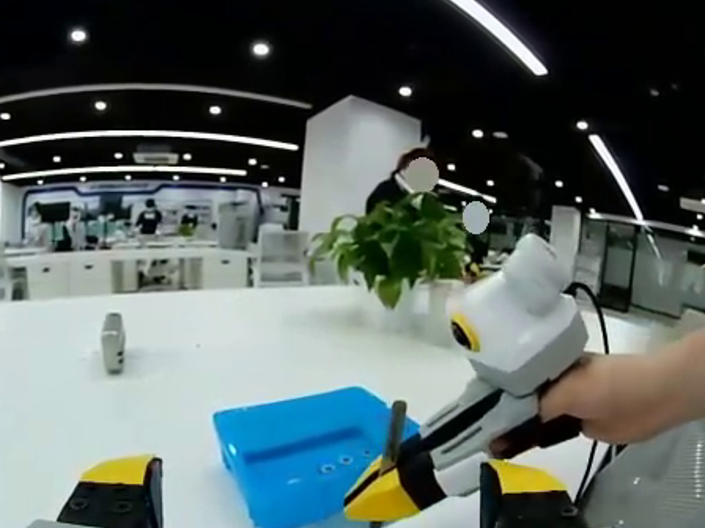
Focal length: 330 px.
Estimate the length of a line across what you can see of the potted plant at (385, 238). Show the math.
Actual size ≈ 21.4 cm
Edges: (376, 207), (404, 296)
Apparent size = sqrt((404 - 376)^2 + (296 - 207)^2) = 93 px
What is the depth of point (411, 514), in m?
0.161
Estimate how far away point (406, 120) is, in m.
3.325
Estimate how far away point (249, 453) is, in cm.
29.6
